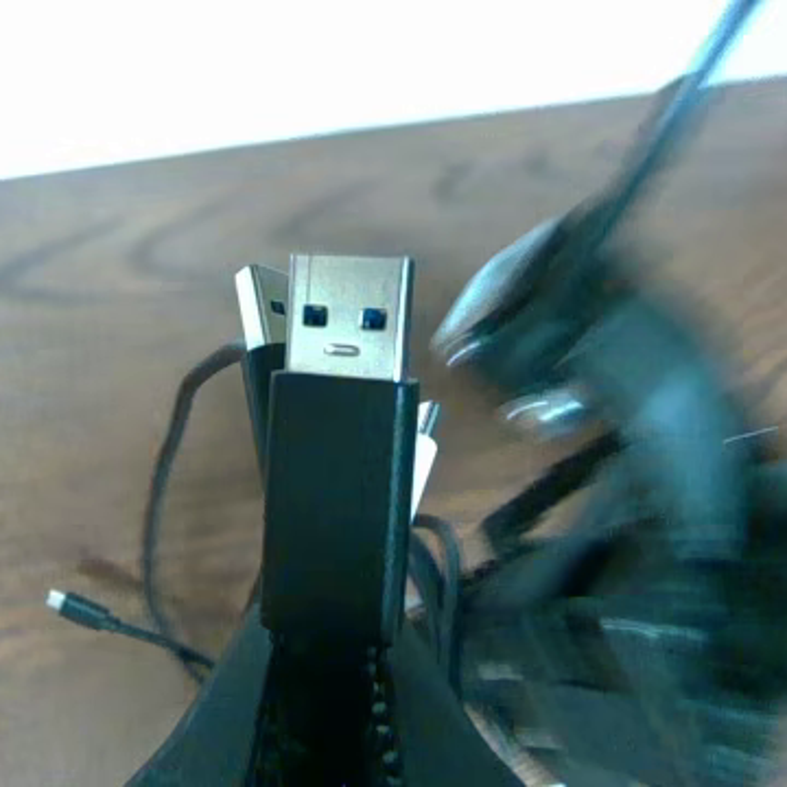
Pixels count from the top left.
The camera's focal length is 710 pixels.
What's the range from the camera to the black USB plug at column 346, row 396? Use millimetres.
Approximately 84 mm
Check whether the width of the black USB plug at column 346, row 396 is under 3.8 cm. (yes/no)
Yes
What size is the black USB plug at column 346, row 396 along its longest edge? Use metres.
Approximately 0.05 m
